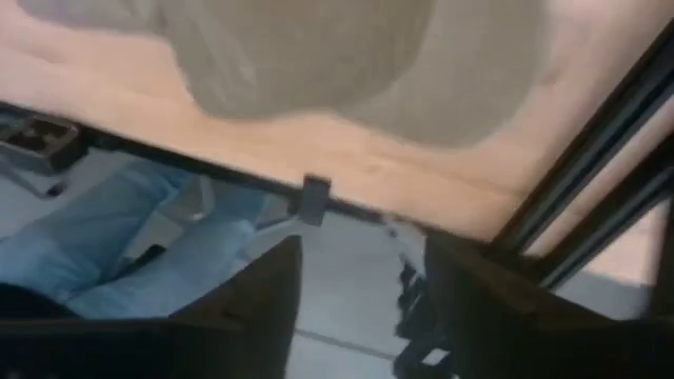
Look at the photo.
**Question:** Point 447,277 or point 506,345, which one's closer?
**Answer:** point 506,345

**Question:** Which is the closer of the two, point 524,325 or point 20,56?
**Answer:** point 524,325

**Question:** What is the distance between the camera and point 599,165, in metres? Just the number.
**Answer:** 0.246

**Question:** What distance is point 609,243 from the camera at, in metres? Just the number.
**Answer:** 0.283

**Question:** Estimate the camera's range to point 374,227. In metres, please. Just the number.
**Answer:** 0.342

**Question:** how far between point 599,165 and point 506,345
In metres, please. Just the number.
**Answer:** 0.246

**Question:** How far would I have to move to get from point 447,277 to point 609,243 in a straight line, in metres? Just the number.
**Answer:** 0.280

**Question:** What is the Euclidean distance between point 374,227 and point 524,325, in metres? Just the number.
**Answer:** 0.283

